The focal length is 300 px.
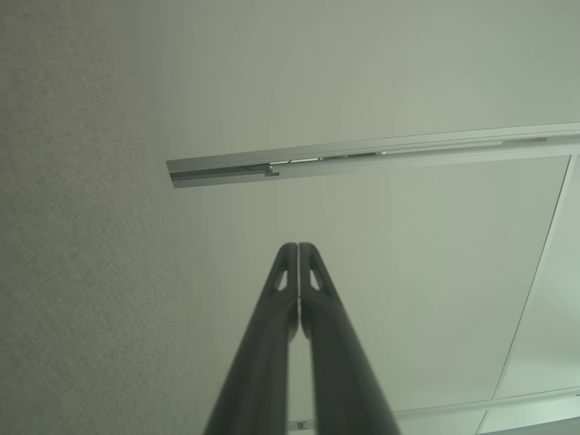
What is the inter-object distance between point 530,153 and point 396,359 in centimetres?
70.6

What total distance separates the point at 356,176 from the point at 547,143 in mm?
435

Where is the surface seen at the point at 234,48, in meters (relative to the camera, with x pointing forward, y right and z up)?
(0.600, -0.109, 0.337)

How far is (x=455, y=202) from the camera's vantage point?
2.373 feet

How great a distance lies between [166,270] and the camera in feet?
1.099

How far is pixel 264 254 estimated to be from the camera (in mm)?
791

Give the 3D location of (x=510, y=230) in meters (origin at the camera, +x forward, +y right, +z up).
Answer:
(0.743, 0.584, -0.034)

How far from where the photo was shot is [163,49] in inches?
23.56

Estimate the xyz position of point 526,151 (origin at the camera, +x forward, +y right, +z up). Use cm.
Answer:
(64.6, 54.2, 15.3)

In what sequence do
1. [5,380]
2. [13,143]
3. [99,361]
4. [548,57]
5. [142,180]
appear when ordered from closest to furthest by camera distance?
[5,380] < [13,143] < [99,361] < [142,180] < [548,57]

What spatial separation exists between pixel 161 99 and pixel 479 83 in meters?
0.682

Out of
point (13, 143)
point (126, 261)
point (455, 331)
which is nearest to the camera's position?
point (13, 143)

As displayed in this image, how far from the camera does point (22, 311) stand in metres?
0.153

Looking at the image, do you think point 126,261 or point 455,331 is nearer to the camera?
point 126,261

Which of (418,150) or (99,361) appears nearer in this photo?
(99,361)

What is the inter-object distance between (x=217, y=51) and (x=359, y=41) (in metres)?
0.287

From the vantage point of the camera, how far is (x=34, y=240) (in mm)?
166

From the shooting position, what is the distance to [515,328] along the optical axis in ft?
2.866

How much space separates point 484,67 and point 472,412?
1.193 metres

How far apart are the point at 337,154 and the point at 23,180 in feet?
1.967

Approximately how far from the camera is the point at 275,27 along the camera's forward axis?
0.587 metres

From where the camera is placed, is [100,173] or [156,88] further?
[156,88]

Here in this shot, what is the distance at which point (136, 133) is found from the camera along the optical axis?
311 mm
